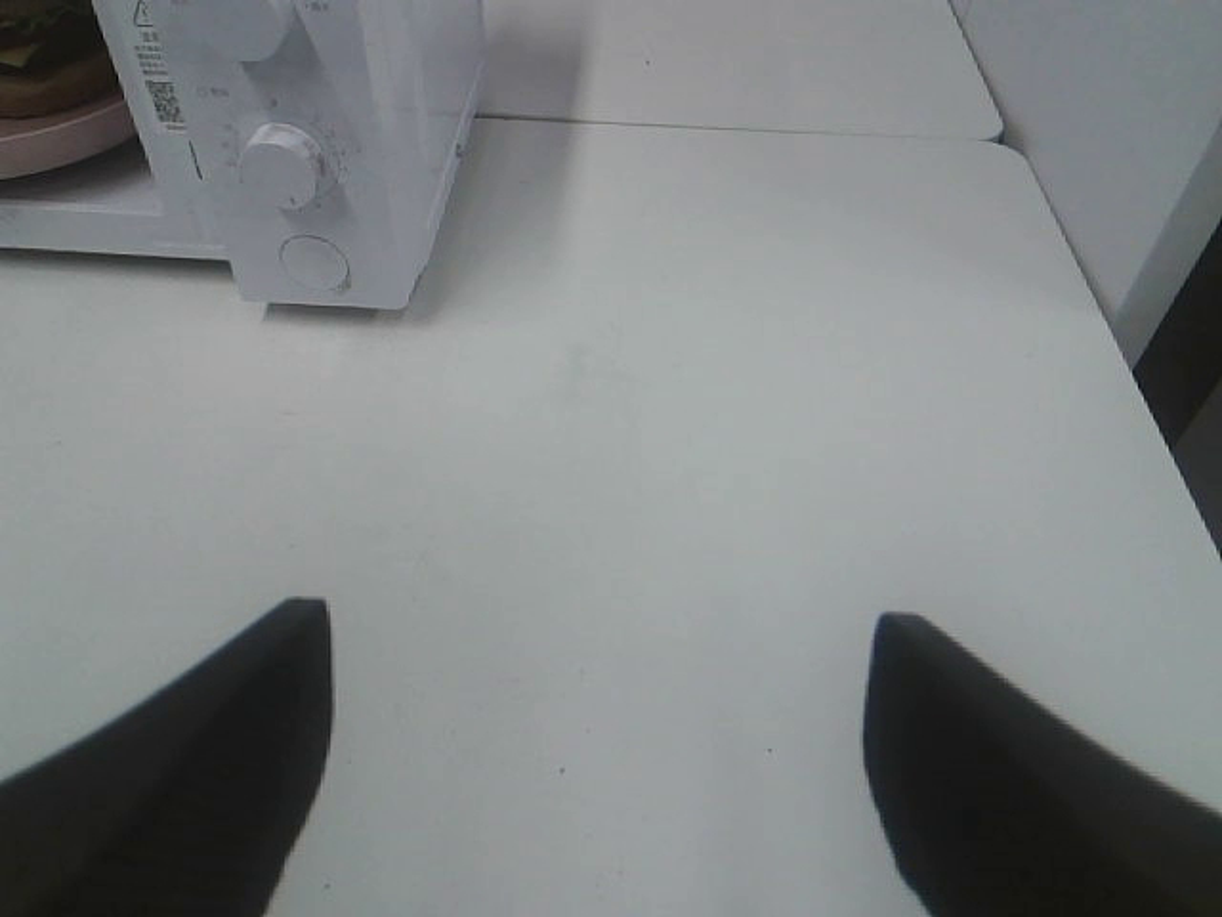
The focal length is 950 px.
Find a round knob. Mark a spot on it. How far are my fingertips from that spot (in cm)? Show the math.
Where the fingertips would meet: at (652, 745), depth ≈ 11.6 cm
Round knob: at (281, 163), depth ≈ 44.8 cm
Forward = object depth - fingertip depth = 44.8 - 11.6 = 33.2 cm
Right of the fingertips ≈ -15.9 cm
Down from the fingertips ≈ -16.0 cm
Total distance = √(forward² + right² + down²) = √(33.2² + (-15.9)² + (-16.0)²) = 40.1 cm
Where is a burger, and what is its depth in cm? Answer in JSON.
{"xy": [58, 67], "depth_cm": 56.6}
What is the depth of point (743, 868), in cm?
34.0
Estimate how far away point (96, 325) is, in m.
0.533
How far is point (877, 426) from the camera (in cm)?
49.1
